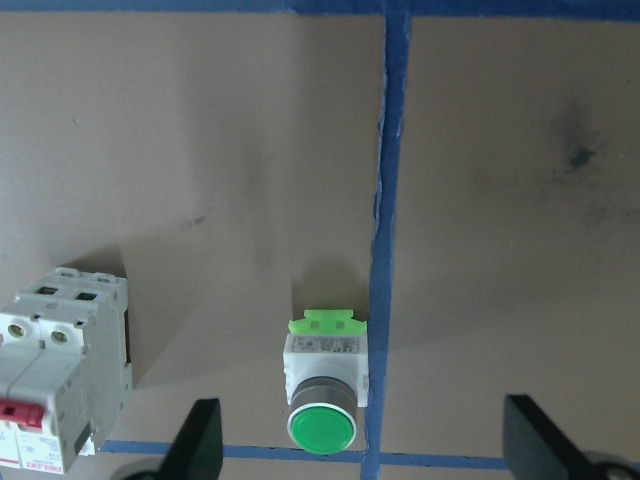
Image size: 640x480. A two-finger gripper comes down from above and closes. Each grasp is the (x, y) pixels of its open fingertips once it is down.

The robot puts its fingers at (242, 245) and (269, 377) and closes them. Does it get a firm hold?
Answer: No

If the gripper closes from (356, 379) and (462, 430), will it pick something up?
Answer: No

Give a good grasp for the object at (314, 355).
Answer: [[247, 380], [411, 374]]

